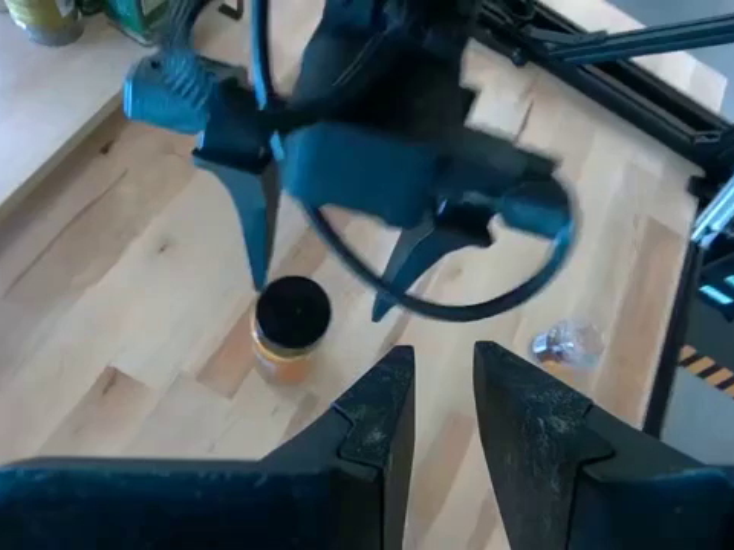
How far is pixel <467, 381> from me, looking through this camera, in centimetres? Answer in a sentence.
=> The depth of pixel <467, 381> is 41.0cm.
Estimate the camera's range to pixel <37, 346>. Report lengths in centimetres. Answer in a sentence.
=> Measured from the camera, pixel <37, 346> is 35.4cm away.
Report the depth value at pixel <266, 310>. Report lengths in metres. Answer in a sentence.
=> Seen from the camera, pixel <266, 310> lies at a depth of 0.283m.
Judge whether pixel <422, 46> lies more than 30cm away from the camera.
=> nope
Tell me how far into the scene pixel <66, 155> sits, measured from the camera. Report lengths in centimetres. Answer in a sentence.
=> Pixel <66, 155> sits 37.5cm from the camera.
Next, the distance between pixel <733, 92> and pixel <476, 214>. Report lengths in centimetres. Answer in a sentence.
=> A string stretched from pixel <733, 92> to pixel <476, 214> would measure 64.1cm.
